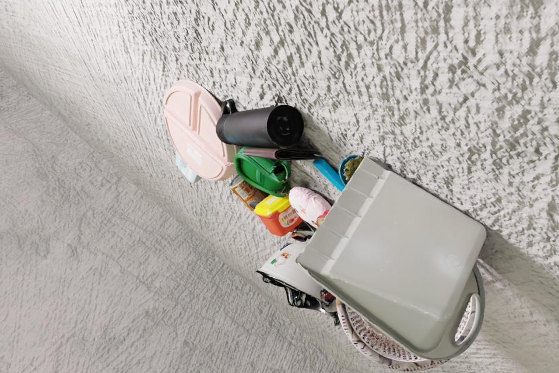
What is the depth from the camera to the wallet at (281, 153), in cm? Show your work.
Edge pixels: (242, 153), (321, 155)
Actual size parallel to the image plane: about 14.1 cm
Apparent size = sqrt((321 - 242)^2 + (155 - 153)^2) = 79 px
Focal length: about 530 px
Distance from the camera = focal length * actual size / apparent size = 530 * 14.1 / 79 = 94.6 cm
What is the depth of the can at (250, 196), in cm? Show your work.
Edge pixels: (231, 180), (259, 202)
Actual size parallel to the image plane: about 8.9 cm
Apparent size = sqrt((259 - 231)^2 + (202 - 180)^2) = 36 px
Distance from the camera = focal length * actual size / apparent size = 530 * 8.9 / 36 = 131.0 cm
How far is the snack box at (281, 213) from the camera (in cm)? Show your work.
Edge pixels: (265, 197), (292, 230)
Actual size parallel to the image plane: about 9.6 cm
Apparent size = sqrt((292 - 265)^2 + (230 - 197)^2) = 43 px
Distance from the camera = focal length * actual size / apparent size = 530 * 9.6 / 43 = 118.3 cm
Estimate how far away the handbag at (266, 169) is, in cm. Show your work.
Edge pixels: (234, 166), (289, 181)
Actual size parallel to the image plane: about 11.5 cm
Apparent size = sqrt((289 - 234)^2 + (181 - 166)^2) = 57 px
Distance from the camera = focal length * actual size / apparent size = 530 * 11.5 / 57 = 106.9 cm
